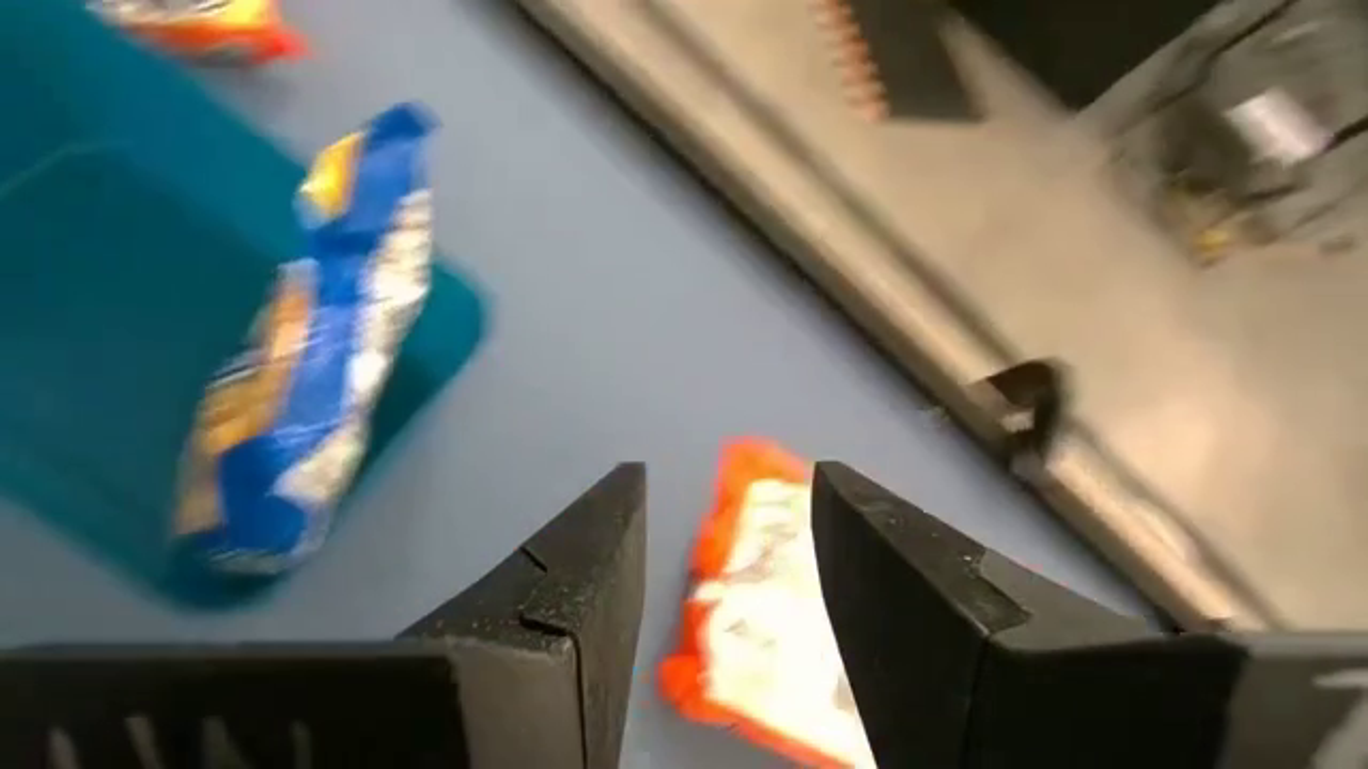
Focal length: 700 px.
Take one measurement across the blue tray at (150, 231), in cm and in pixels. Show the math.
Physical size ≈ 17.8 cm
Edges: (151, 54), (151, 584)
Size in pixels = 584 - 54 = 530 px
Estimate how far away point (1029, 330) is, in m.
1.80
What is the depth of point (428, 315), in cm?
28.4
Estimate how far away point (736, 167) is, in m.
0.37
